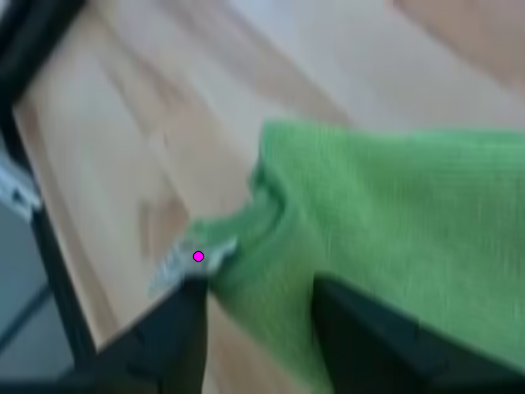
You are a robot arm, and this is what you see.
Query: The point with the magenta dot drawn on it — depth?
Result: Close to 10.4 cm.
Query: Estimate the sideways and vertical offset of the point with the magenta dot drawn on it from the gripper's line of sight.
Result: Go 1.9 cm left and 1.1 cm up.
